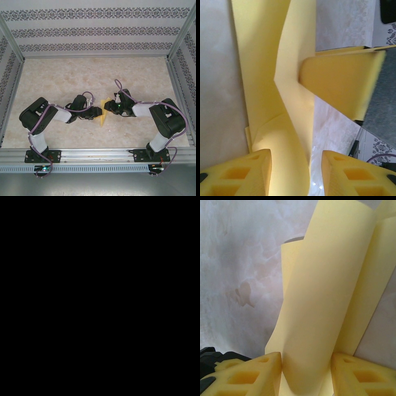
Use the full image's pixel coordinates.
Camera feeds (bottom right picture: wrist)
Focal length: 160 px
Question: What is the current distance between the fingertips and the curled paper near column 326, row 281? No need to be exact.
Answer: Looks like 5 centimetres.

